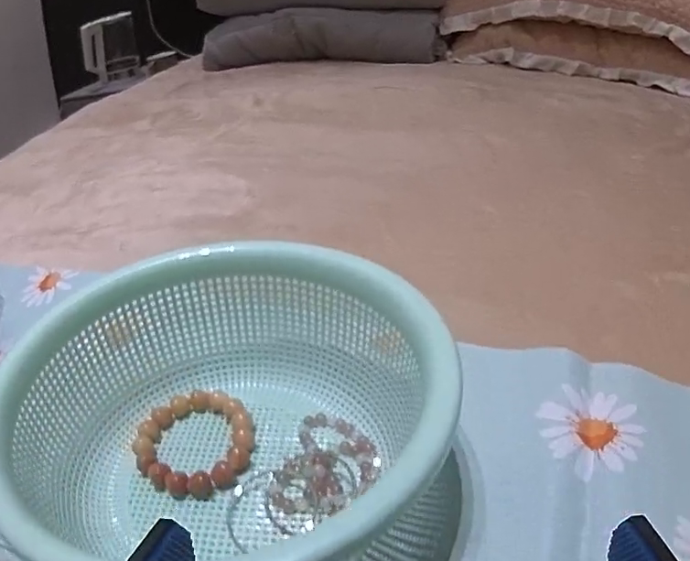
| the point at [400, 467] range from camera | 6.9 inches. |
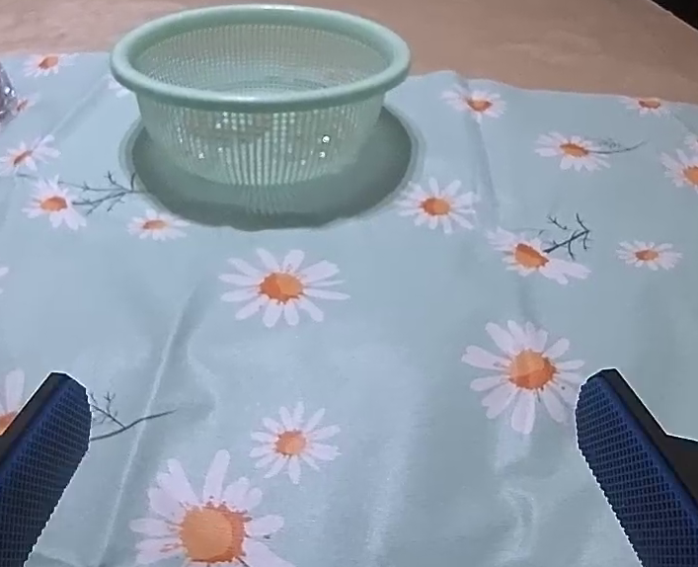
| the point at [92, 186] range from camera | 15.3 inches. |
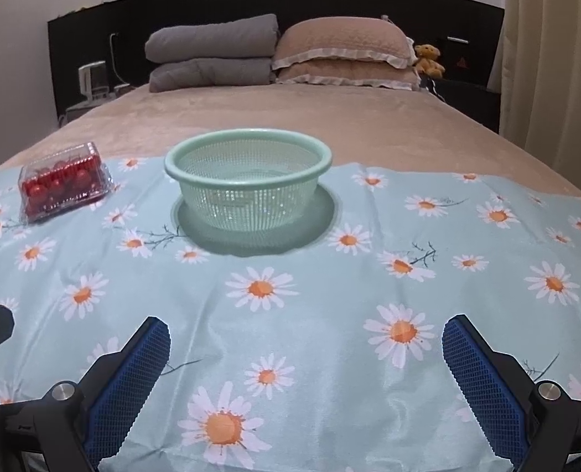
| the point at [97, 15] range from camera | 63.5 inches. |
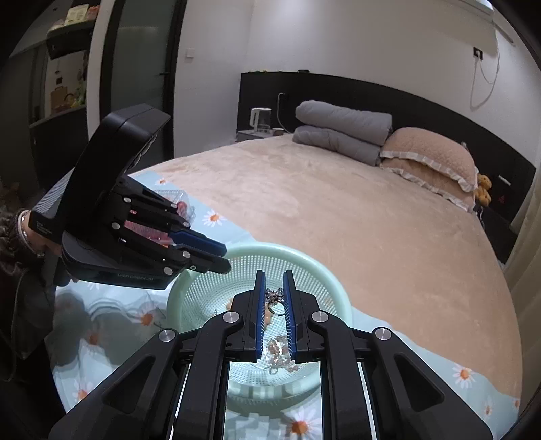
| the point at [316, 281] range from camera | 10.8 inches. |
